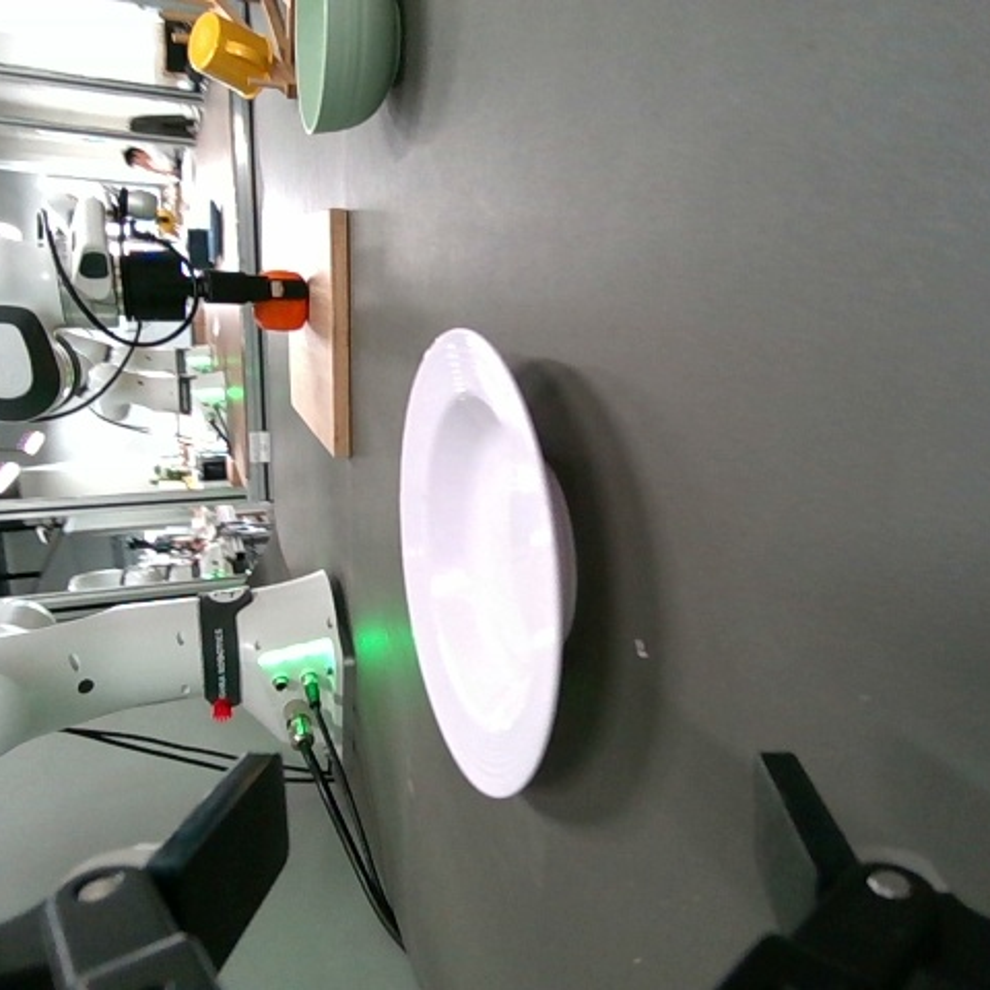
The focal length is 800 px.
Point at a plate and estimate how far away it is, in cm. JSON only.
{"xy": [483, 520], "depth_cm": 42.2}
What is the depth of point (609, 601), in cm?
32.4
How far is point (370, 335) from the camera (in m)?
0.675
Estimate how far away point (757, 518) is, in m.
0.238
